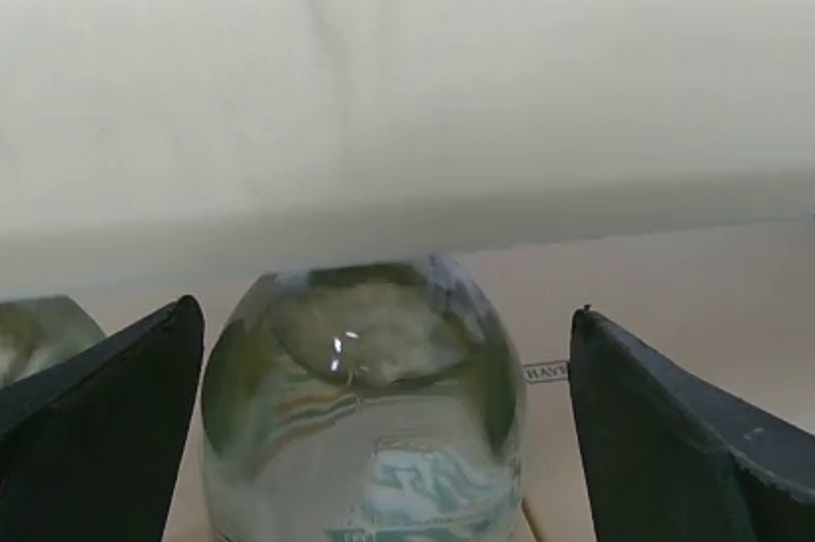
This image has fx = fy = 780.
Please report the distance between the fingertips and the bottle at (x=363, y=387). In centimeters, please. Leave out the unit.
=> 2.6
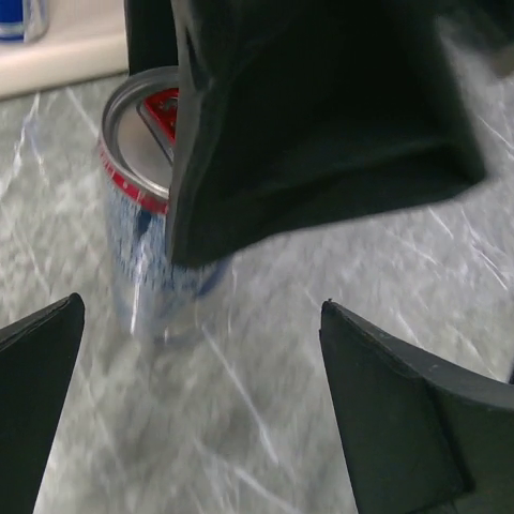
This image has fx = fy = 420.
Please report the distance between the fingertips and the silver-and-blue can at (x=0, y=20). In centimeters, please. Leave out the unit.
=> 26.6
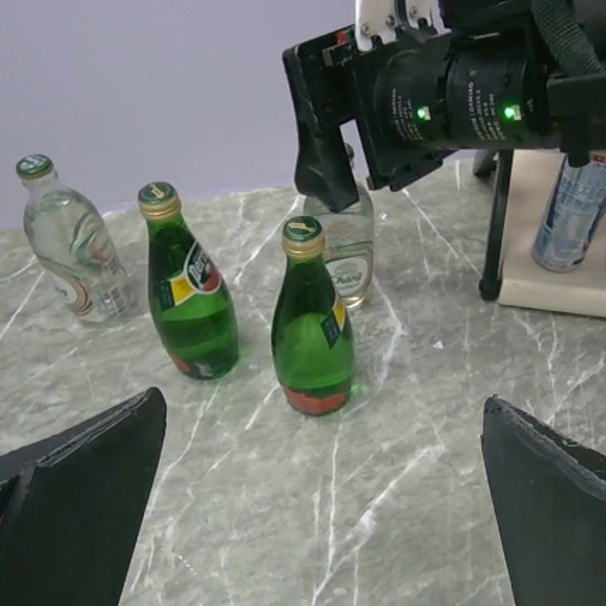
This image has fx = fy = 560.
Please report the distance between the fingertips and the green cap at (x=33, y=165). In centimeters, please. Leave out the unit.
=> 40.6
